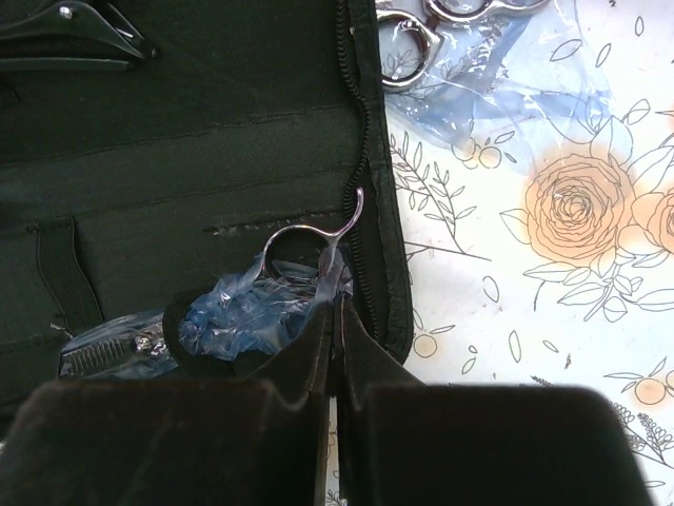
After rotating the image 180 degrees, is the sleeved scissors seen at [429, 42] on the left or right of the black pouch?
Left.

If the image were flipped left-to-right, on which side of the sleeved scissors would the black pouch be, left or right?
Right.

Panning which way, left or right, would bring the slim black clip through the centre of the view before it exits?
Left.

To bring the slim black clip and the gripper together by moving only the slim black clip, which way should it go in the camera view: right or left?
Right.

